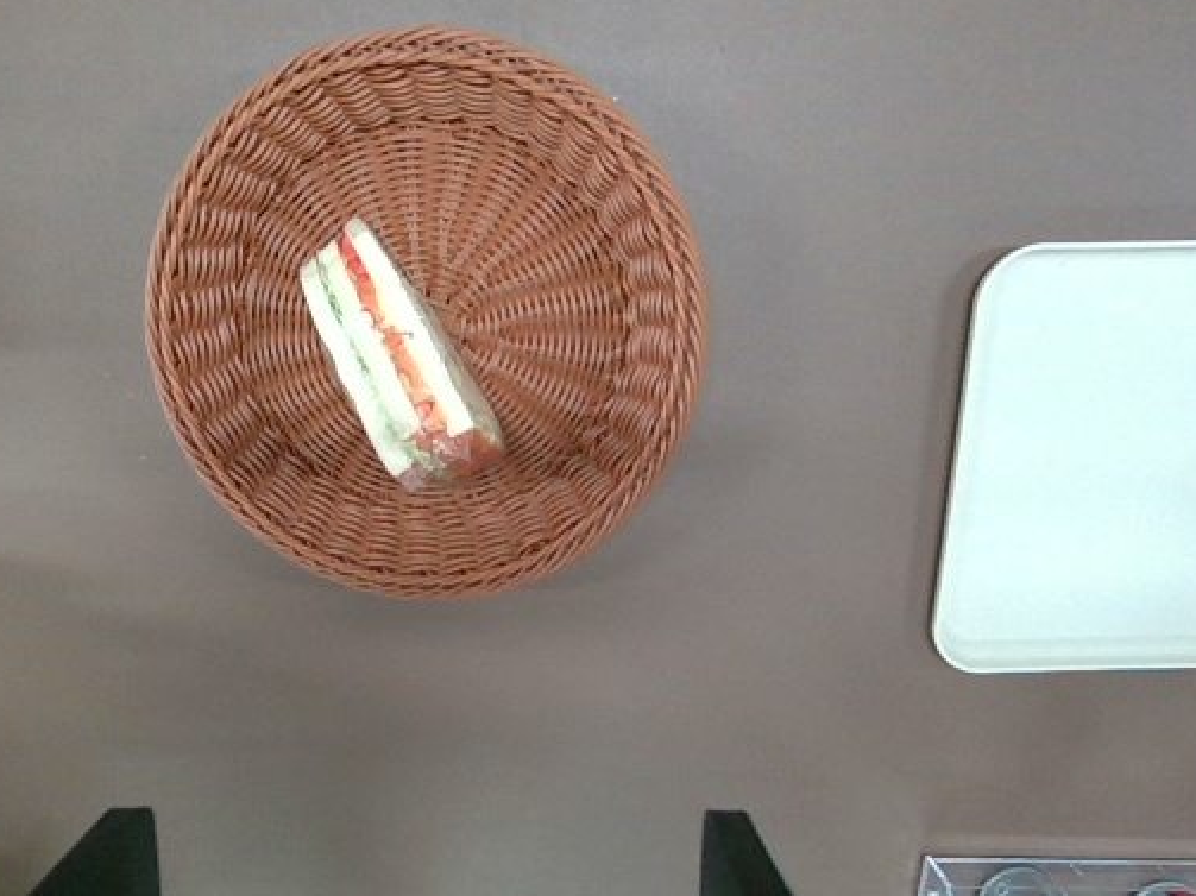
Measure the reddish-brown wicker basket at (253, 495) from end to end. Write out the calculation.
Actual size ≈ 28.7 cm
Endpoints: (356, 39), (493, 588)
Size in pixels = √((493 - 356)² + (588 - 39)²) = 566 px
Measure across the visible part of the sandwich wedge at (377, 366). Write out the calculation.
Actual size ≈ 5.5 cm
Endpoints: (343, 388), (440, 328)
Size in pixels = √((440 - 343)² + (388 - 328)²) = 114 px
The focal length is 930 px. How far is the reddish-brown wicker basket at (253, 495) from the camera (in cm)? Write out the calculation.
Distance = focal length × actual size / size in pixels = 930 × 28.7 / 566 = 47.2 cm
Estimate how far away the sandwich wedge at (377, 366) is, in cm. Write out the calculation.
Distance = focal length × actual size / size in pixels = 930 × 5.5 / 114 = 44.9 cm
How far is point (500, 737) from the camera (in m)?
0.618
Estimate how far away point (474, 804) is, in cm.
63.3
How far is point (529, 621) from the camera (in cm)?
59.1
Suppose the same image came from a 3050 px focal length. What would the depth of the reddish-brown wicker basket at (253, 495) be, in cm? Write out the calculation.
Distance = focal length × actual size / size in pixels = 3050 × 28.7 / 566 = 154.7 cm
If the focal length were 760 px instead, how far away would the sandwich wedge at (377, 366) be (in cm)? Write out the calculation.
Distance = focal length × actual size / size in pixels = 760 × 5.5 / 114 = 36.7 cm
